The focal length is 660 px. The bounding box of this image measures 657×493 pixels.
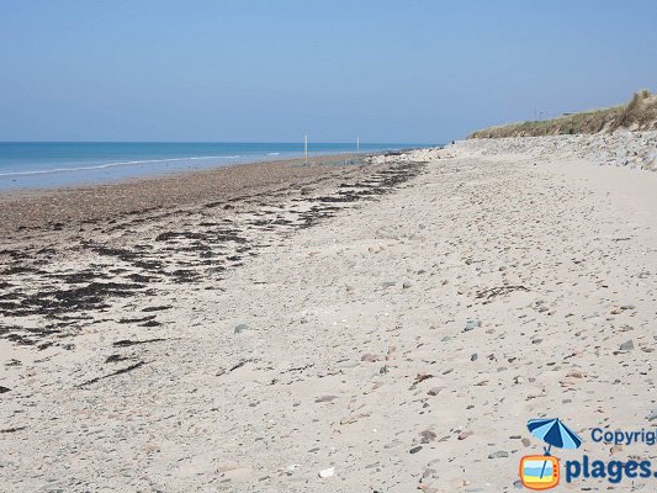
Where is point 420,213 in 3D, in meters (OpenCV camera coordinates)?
(1.98, -0.70, 14.19)

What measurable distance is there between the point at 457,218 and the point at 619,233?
420 cm

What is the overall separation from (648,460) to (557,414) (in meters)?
0.68

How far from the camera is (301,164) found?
4753cm

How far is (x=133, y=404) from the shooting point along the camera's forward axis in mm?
4882

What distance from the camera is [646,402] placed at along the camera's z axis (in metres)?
3.66

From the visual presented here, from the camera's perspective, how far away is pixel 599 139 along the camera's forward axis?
27524 mm

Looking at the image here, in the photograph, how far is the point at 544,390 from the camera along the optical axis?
13.6 ft

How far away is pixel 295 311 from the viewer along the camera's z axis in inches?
282

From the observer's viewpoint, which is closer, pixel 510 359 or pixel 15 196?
pixel 510 359

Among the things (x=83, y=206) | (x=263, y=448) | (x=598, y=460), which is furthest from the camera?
(x=83, y=206)

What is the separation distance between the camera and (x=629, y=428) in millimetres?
3428

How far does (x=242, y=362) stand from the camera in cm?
560

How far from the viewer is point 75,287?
28.9 ft

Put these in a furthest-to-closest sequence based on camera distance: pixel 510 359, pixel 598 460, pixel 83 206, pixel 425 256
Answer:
pixel 83 206 → pixel 425 256 → pixel 510 359 → pixel 598 460

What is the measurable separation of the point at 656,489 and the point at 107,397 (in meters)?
3.81

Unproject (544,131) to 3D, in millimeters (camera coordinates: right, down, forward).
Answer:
(15957, -8528, 49105)

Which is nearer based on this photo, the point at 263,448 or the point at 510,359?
the point at 263,448

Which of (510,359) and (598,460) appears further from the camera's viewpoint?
(510,359)

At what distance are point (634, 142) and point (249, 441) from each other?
22.0m

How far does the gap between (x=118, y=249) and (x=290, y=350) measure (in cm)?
669

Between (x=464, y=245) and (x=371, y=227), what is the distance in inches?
139

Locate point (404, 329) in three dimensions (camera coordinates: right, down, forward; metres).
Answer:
(0.70, 0.76, 6.07)
